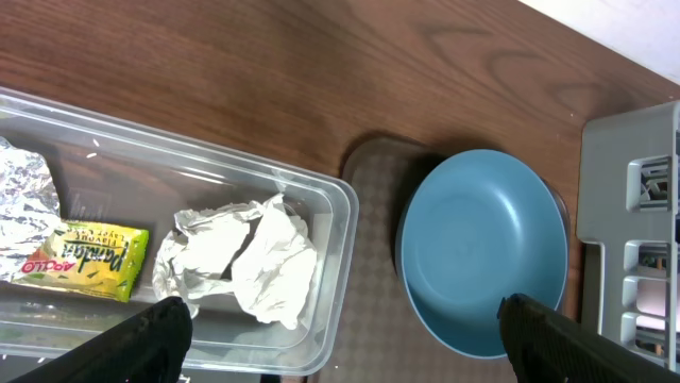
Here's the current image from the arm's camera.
Check whether the foil sits less than 62 centimetres away from the jaw tips.
1: Yes 2: No
1
